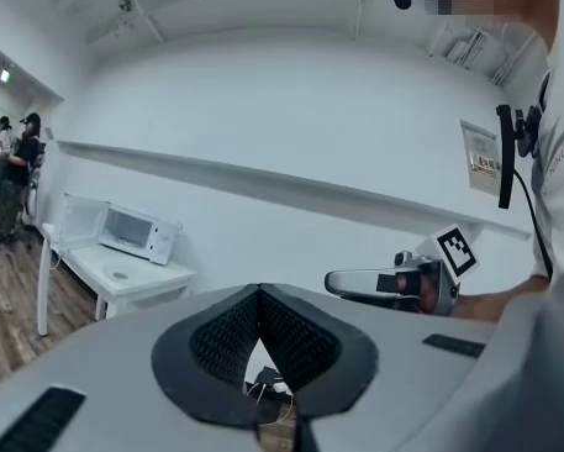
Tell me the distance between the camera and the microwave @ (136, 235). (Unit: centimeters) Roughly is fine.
106 cm
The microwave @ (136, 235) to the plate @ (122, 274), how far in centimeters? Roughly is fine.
57 cm
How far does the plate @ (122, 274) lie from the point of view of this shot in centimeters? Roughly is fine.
62 cm
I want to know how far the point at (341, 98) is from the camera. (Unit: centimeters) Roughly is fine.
113 cm
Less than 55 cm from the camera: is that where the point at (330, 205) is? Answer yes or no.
No
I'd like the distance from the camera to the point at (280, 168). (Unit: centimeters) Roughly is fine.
110 cm
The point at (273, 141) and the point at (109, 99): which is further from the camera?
The point at (109, 99)
